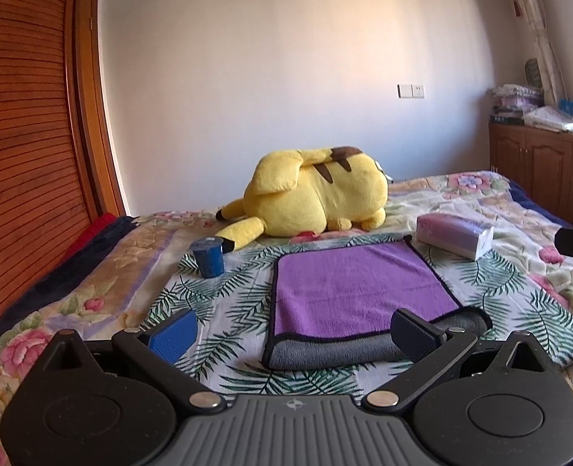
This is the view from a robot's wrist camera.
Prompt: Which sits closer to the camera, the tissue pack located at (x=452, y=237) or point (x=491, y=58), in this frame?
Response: Comparing the tissue pack located at (x=452, y=237) and point (x=491, y=58), the smaller distance from the camera belongs to the tissue pack located at (x=452, y=237).

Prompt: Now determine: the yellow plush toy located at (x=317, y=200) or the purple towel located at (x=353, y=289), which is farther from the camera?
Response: As for the yellow plush toy located at (x=317, y=200) and the purple towel located at (x=353, y=289), the farther away is the yellow plush toy.

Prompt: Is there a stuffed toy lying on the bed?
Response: Yes, there is.

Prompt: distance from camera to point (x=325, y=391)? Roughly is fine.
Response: The range from the camera to point (x=325, y=391) is 0.29 meters.

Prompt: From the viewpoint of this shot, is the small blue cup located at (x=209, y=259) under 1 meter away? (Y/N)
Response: Y.

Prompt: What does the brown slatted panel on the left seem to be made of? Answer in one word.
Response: Wood

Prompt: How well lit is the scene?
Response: The scene is brightly and fairly evenly lit.

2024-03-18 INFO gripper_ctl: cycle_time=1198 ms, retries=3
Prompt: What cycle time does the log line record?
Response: 1198 ms

